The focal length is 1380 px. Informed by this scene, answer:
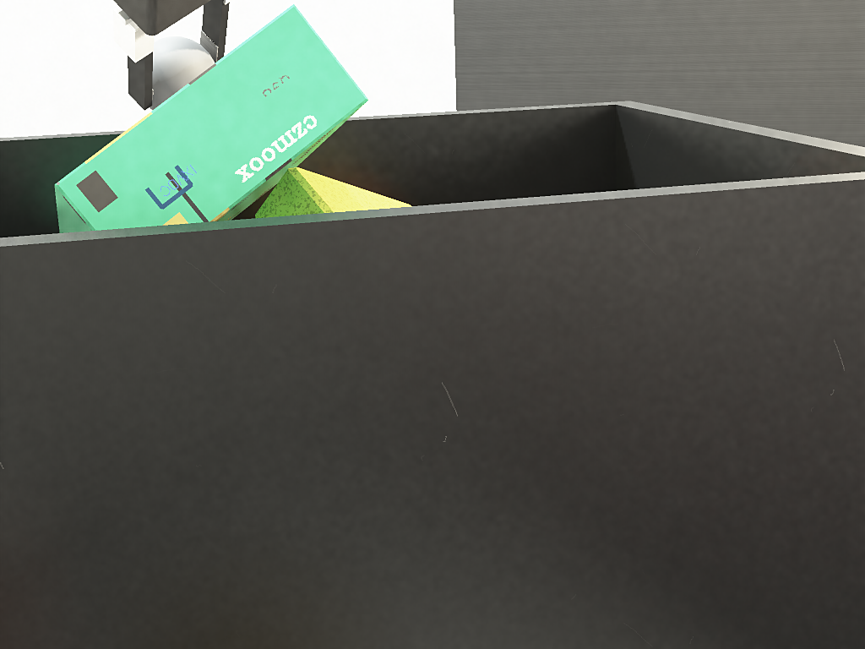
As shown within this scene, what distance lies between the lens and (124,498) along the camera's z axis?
362 mm

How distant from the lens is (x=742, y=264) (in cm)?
39.5

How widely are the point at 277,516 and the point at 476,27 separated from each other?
160.1 centimetres

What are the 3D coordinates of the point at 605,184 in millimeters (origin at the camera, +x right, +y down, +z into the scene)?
(81, -66, 645)

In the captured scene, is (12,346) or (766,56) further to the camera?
(766,56)

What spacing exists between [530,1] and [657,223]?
1548 millimetres

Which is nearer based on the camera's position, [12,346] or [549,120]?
[12,346]

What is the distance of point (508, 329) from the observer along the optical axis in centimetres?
38.0

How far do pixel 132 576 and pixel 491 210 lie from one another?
13.7cm

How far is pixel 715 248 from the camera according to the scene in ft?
1.284

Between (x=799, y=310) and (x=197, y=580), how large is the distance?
189 millimetres

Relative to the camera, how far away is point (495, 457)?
38.8cm

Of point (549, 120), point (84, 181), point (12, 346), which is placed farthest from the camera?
point (549, 120)

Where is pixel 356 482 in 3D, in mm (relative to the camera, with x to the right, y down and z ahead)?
(-21, 44, 379)

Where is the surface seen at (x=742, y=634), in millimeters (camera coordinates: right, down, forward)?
(96, 96, 425)

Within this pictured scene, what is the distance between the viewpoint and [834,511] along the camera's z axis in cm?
42.3

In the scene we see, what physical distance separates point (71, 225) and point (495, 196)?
23.1 centimetres

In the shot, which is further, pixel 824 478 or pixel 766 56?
pixel 766 56

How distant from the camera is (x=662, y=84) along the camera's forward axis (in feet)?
6.088

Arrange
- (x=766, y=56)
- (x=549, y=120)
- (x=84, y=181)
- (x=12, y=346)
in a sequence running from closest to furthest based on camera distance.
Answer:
(x=12, y=346) < (x=84, y=181) < (x=549, y=120) < (x=766, y=56)

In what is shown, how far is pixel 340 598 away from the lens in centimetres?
38.5

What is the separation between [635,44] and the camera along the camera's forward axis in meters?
1.852
